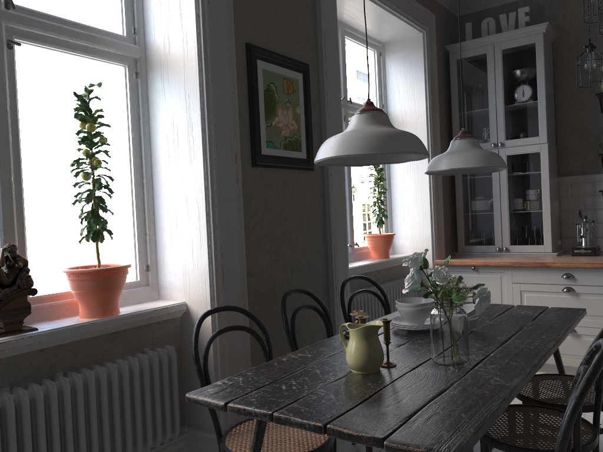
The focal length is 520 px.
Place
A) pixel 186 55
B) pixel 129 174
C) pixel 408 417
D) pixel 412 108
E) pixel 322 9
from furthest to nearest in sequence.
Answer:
pixel 412 108 > pixel 322 9 > pixel 129 174 > pixel 186 55 > pixel 408 417

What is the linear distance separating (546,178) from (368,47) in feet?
6.05

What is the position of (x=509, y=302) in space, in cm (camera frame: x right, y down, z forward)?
(144, 60, 406)

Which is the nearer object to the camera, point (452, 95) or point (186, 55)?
point (186, 55)

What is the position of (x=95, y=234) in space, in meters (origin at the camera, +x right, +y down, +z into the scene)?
(-0.95, 0.04, 2.17)

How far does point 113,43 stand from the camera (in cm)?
240

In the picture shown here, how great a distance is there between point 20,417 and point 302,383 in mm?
1007

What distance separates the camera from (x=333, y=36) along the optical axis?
320cm

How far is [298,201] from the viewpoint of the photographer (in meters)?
2.92

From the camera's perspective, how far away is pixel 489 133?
14.9ft

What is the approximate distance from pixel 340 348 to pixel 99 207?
3.91 ft

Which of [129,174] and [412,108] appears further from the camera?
[412,108]

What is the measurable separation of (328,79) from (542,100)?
2.10m

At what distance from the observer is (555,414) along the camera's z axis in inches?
82.3

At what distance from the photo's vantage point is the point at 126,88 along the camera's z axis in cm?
252

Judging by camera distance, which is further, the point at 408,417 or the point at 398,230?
the point at 398,230

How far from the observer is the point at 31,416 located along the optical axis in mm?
1886

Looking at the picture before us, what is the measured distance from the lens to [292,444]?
1931 millimetres

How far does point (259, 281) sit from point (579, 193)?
3167 mm

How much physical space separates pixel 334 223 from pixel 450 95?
2.36 meters

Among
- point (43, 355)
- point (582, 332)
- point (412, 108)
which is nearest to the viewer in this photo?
point (43, 355)

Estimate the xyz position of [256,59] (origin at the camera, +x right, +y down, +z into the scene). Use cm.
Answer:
(-34, -85, 264)

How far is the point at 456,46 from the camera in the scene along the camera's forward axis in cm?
466
